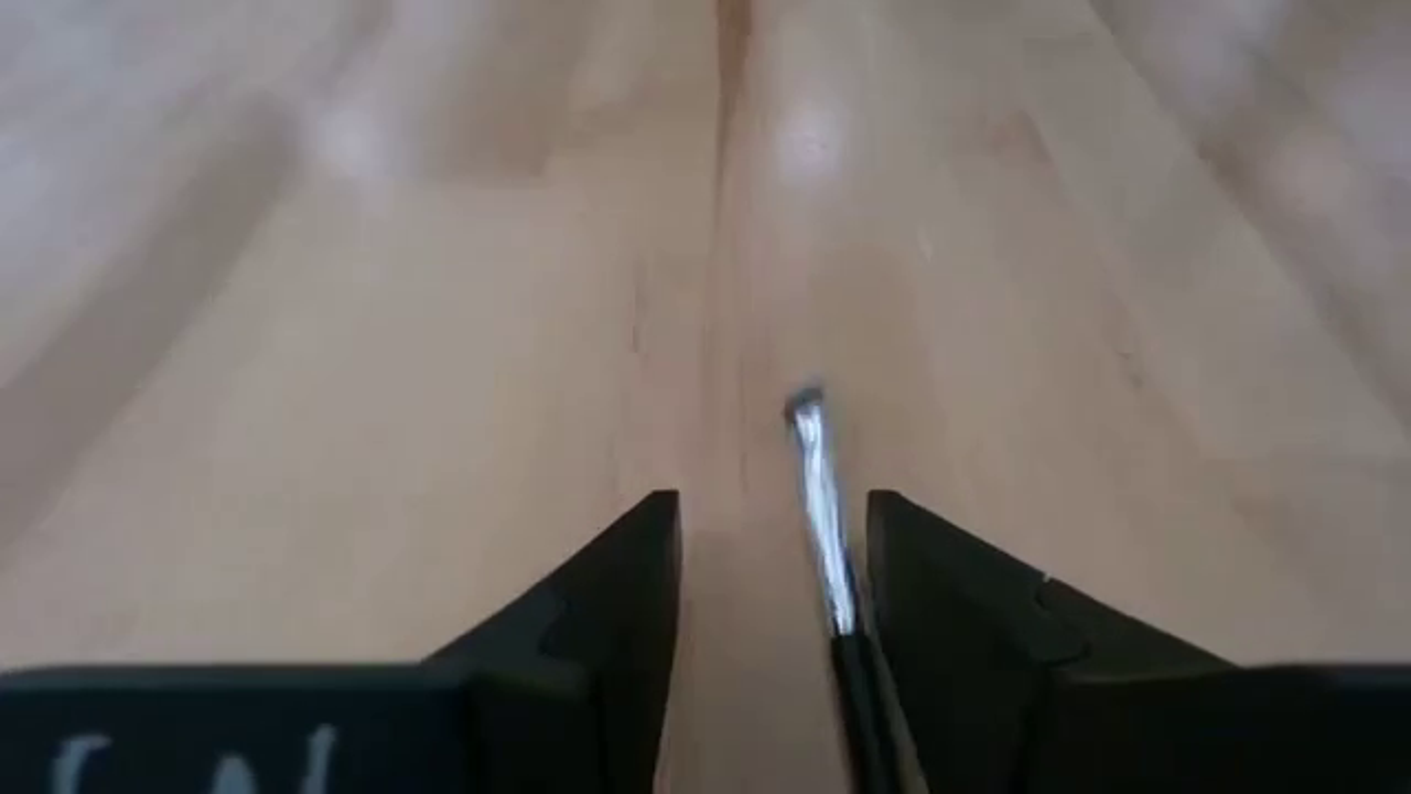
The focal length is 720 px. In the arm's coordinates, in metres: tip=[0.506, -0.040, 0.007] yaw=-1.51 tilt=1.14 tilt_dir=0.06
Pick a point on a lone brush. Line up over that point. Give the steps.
Lone brush: pixel (821, 506)
Spot straight below the gripper: (773, 561)
Offset right in the image ≈ 0.009 m
Offset up in the image ≈ 0.009 m
Image right, in the arm's axes = (cos(yaw), sin(yaw)) = (cos(-1.51), sin(-1.51)) = (0.061, -0.998)
Image up, in the arm's axes = (-sin(yaw), cos(yaw)) = (0.998, 0.061)
Move = offset right * image right + offset up * image up = 0.009 * (0.061, -0.998) + 0.009 * (0.998, 0.061) = (0.010, -0.008) m
Goal = tip + move = (0.506, -0.040) + (0.010, -0.008) = (0.516, -0.048) m
Distance to move = sqrt(0.010^2 + (-0.008)^2) = 0.013 m
Already lined up (within 0.02 m)? 0.013 < 0.02, so yes
